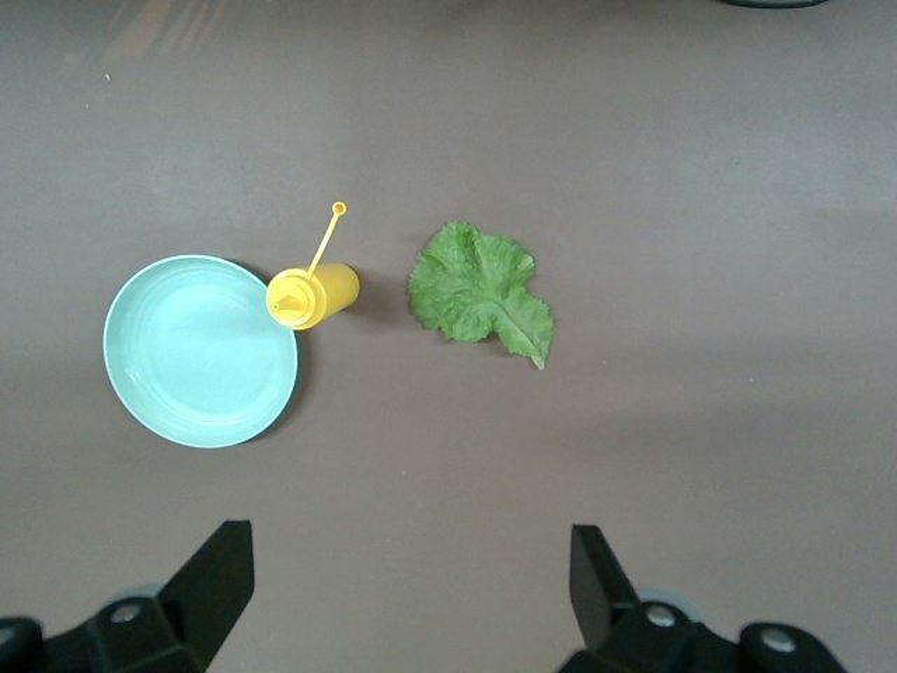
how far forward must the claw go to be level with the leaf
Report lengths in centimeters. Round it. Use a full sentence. The leaf lies ahead of the gripper tips, along the gripper axis, by 39 cm.
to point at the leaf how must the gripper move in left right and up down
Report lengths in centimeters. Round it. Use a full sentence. The gripper is lined up with the leaf once it moves 4 cm right and 6 cm up.
